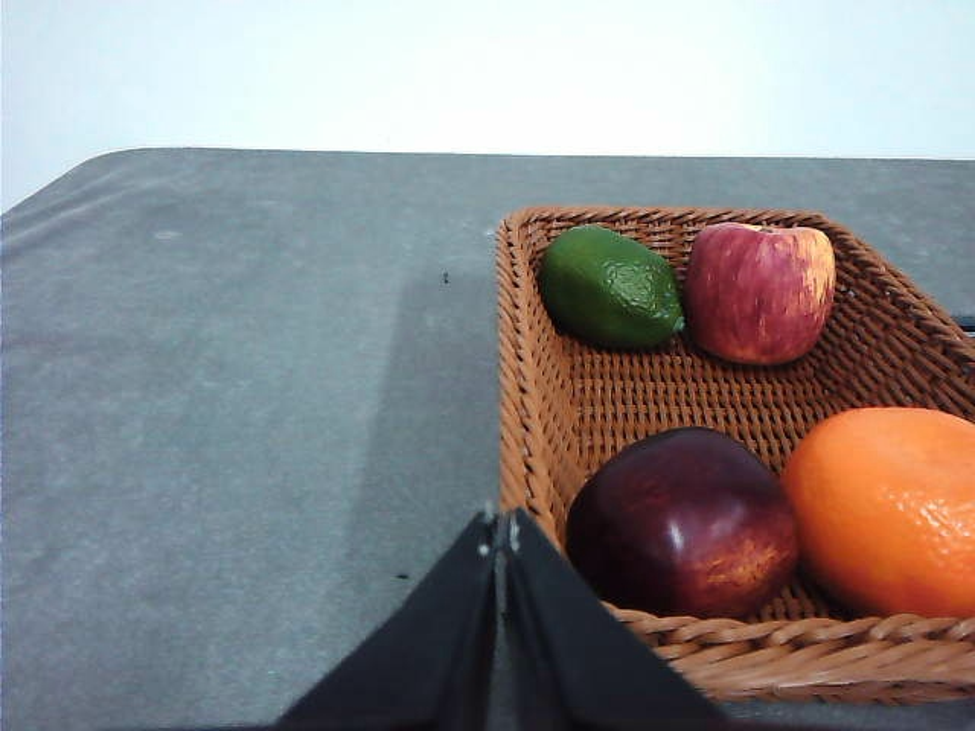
**Question:** Do you know how wide the green avocado is?
(A) 5.6 cm (B) 3.0 cm
**Answer:** (A)

**Question:** Where along the depth axis is the red-yellow apple at (759, 291), counting from the camera?
(A) 71.3 cm (B) 342.1 cm (C) 156.2 cm (D) 32.5 cm
**Answer:** (D)

**Question:** I'd like to know which is nearer the camera: the dark red apple at (683, 523) or the green avocado.
(A) the green avocado (B) the dark red apple
**Answer:** (B)

**Question:** How long is it, the green avocado?
(A) 8.0 cm (B) 14.1 cm
**Answer:** (A)

